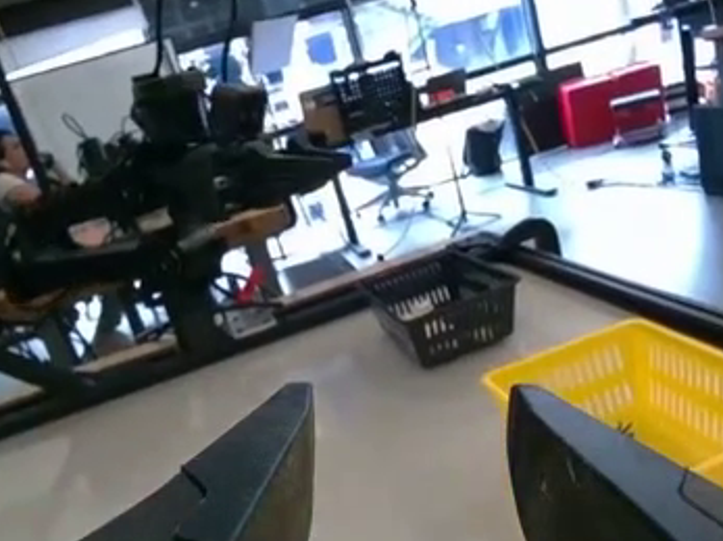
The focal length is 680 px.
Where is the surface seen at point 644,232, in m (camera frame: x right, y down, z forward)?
(1.328, -0.179, 3.182)

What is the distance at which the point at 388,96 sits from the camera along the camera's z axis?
10.881 ft

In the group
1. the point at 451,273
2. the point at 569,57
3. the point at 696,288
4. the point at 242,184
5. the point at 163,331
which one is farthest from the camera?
the point at 569,57

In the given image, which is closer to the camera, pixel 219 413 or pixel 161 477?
pixel 161 477

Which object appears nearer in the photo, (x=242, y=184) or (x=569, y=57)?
(x=242, y=184)

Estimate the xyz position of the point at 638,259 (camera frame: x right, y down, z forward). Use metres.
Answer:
(1.173, -0.047, 2.869)

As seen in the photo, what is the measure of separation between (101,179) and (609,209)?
132.18 inches

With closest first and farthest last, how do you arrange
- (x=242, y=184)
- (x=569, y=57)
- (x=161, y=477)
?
(x=161, y=477) → (x=242, y=184) → (x=569, y=57)

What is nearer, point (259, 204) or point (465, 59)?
point (259, 204)

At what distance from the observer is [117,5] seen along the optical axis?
3.182m

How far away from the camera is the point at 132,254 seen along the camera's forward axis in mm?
712

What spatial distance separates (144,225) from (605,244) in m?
2.827

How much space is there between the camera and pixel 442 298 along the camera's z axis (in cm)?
74.3

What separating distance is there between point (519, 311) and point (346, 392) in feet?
0.683

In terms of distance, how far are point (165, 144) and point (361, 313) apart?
29.3cm

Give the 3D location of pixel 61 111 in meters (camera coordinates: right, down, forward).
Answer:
(-1.267, -0.671, 2.896)

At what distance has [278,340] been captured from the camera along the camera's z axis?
0.794m

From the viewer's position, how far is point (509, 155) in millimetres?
4109

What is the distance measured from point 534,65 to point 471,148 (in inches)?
25.75

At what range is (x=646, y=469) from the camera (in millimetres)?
76

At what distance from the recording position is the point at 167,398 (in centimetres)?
72.3

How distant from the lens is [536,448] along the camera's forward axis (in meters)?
0.092

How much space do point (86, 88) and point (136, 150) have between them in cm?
253.2
